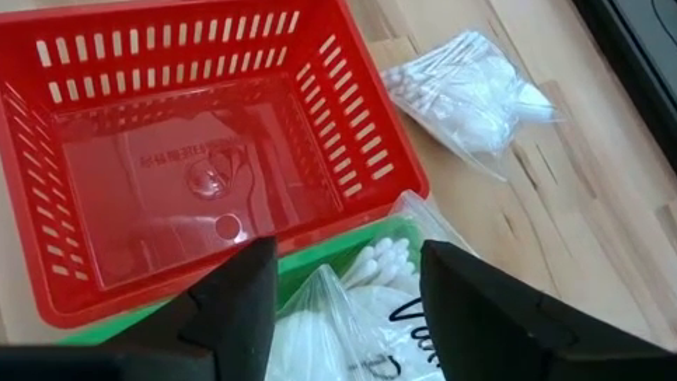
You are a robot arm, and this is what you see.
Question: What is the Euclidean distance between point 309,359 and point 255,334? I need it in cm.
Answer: 8.1 centimetres.

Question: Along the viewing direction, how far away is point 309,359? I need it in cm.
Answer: 15.6 centimetres.

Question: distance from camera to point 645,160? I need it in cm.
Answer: 36.5 centimetres.

